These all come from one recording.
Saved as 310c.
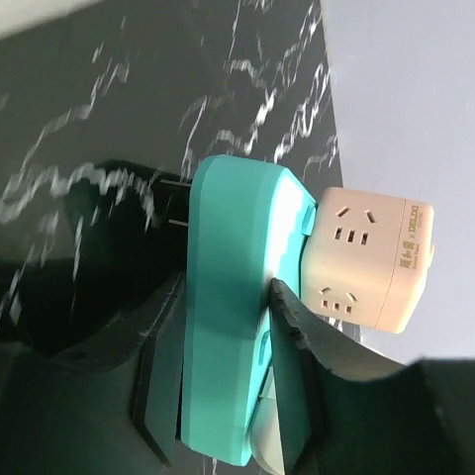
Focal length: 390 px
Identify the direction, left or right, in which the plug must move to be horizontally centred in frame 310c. Left.
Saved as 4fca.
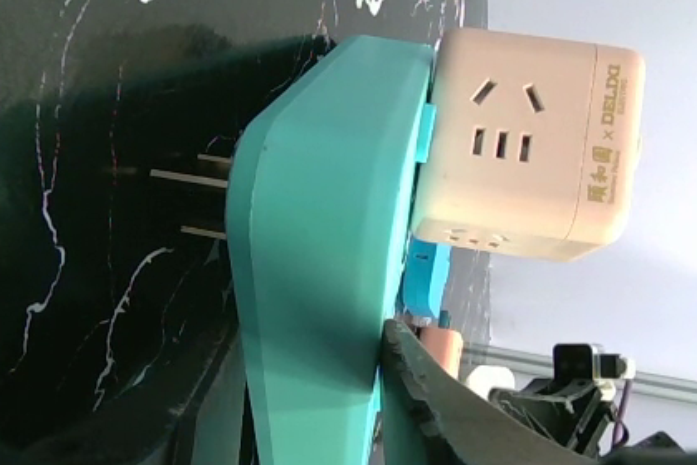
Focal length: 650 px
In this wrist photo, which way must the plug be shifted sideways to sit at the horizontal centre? Left.
